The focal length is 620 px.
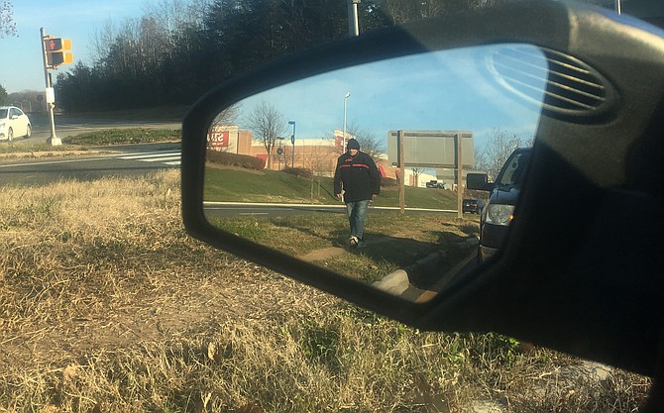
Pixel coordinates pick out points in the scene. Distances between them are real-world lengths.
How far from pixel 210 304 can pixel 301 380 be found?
5.80ft

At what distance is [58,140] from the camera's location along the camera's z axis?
28.0 m

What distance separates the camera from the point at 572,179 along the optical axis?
1529 mm

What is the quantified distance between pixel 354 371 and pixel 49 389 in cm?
161

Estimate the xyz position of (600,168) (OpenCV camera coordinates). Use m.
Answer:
(0.63, -0.09, 1.47)

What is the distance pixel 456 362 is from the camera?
343cm

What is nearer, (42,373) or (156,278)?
(42,373)

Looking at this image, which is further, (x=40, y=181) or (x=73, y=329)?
(x=40, y=181)

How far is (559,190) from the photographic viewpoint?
5.15 ft

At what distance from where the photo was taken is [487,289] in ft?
5.83

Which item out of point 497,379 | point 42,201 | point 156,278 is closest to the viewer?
point 497,379

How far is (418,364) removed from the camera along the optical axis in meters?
3.33

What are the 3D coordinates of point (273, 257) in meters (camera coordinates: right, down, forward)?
(-0.23, 0.20, 2.41)

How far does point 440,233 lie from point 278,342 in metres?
2.09

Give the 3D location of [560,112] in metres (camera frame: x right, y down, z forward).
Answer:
(0.54, -0.22, 1.47)

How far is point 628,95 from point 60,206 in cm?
832

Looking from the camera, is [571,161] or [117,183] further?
[117,183]

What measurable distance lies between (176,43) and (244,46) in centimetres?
1701

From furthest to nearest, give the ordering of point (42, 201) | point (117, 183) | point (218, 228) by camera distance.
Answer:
point (117, 183), point (42, 201), point (218, 228)

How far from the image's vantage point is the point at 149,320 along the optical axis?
4461 mm

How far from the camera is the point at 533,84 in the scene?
1.52m

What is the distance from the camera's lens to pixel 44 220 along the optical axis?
7.34 meters

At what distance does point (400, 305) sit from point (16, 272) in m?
4.17
